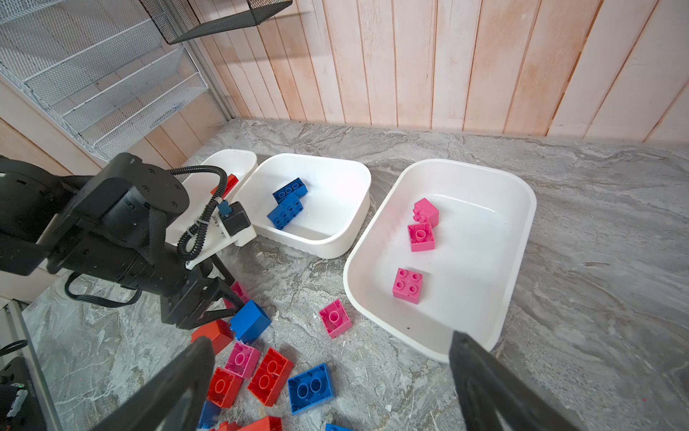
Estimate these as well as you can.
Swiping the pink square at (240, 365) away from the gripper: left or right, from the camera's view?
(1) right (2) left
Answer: 2
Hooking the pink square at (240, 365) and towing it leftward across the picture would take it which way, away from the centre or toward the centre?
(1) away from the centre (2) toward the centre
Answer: 1
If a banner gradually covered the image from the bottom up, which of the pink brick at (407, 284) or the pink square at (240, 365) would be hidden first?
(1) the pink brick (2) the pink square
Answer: 2
